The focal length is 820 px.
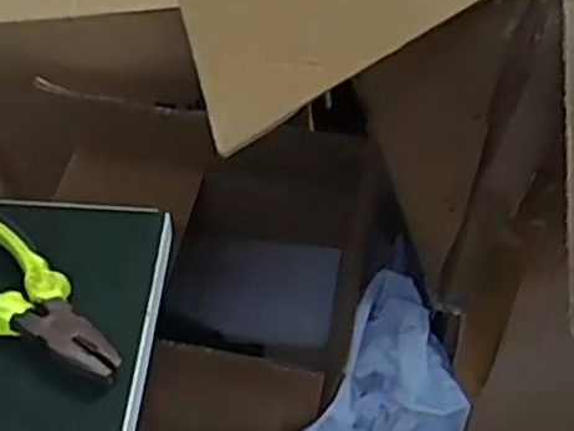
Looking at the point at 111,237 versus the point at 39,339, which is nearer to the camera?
the point at 39,339

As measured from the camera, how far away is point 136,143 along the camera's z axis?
34.37 inches

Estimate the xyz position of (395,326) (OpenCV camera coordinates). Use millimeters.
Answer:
(90, 92, 683)

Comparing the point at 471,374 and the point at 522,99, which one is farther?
the point at 471,374

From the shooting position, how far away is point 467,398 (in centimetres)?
65.9

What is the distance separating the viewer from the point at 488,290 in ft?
1.973

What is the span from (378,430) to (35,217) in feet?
1.270

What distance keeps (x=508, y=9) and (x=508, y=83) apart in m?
0.049

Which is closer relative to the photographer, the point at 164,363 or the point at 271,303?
the point at 164,363

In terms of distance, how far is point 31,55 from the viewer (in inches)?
37.62

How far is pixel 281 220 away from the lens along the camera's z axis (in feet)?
3.280

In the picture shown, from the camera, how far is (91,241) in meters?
0.457

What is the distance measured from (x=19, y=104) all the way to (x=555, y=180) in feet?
2.295

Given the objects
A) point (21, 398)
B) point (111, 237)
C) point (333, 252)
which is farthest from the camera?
point (333, 252)

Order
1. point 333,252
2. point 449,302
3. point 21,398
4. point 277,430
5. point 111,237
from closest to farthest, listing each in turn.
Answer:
point 21,398, point 111,237, point 449,302, point 277,430, point 333,252

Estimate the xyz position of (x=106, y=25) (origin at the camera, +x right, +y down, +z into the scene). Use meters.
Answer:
(-0.204, -0.213, 0.927)

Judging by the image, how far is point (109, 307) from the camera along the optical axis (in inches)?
16.72

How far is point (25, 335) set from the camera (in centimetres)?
40.6

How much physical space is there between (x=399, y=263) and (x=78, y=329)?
0.431 metres

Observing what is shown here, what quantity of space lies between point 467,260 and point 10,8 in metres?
0.718

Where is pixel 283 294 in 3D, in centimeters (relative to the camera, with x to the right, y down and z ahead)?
(-0.4, 9.9, 101.7)

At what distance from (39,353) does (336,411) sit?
0.301 meters

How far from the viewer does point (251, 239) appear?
3.345ft
